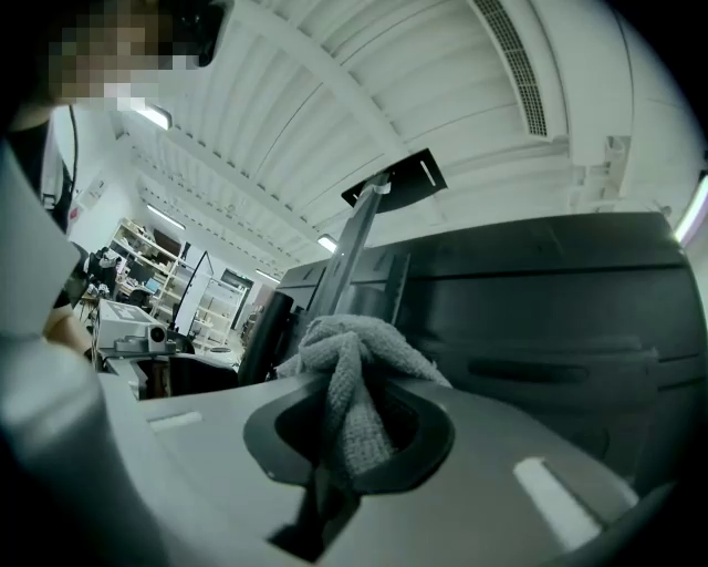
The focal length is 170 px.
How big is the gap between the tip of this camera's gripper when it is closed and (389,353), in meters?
0.034

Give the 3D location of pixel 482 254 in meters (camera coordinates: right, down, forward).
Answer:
(0.193, -0.041, 0.213)

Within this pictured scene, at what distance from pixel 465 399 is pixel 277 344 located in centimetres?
29.7

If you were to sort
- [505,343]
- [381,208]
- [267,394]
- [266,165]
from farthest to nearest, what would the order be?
[266,165], [381,208], [505,343], [267,394]

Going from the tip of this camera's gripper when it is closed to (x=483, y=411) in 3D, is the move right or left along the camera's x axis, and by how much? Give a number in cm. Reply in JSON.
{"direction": "right", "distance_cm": 5.3}

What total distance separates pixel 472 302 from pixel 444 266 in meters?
0.080

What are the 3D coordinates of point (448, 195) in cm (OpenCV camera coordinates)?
(89.0, -81.0, 135.1)

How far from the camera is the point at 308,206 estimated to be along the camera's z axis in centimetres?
207.7

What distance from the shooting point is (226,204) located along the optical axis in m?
2.407

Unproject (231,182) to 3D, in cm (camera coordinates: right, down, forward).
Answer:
(-154.4, -125.8, 165.6)

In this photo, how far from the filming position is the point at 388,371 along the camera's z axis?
0.090 metres

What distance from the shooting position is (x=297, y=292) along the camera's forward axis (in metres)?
0.542

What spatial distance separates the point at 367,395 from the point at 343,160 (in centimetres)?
174.7

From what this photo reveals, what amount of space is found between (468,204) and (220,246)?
5.434m

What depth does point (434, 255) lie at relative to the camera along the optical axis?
272 millimetres

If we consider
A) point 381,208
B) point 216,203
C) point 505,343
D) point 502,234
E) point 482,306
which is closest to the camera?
point 505,343

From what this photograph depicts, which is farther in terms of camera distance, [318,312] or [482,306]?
[318,312]

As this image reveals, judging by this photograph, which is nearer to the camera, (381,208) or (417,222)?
(381,208)

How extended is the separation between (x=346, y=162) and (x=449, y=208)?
43.37 inches

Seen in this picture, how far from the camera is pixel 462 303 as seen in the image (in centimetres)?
19.2

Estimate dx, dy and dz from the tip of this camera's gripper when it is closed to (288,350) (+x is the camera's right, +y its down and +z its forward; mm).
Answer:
(-100, 60, 146)

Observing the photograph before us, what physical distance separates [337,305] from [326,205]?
203.8cm

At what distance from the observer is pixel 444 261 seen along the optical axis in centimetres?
25.0

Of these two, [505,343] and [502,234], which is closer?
[505,343]

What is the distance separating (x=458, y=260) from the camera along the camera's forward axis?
0.234 m

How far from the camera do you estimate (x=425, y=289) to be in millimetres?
243

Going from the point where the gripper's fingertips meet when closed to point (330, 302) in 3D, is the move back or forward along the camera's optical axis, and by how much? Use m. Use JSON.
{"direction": "forward", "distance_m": 0.114}
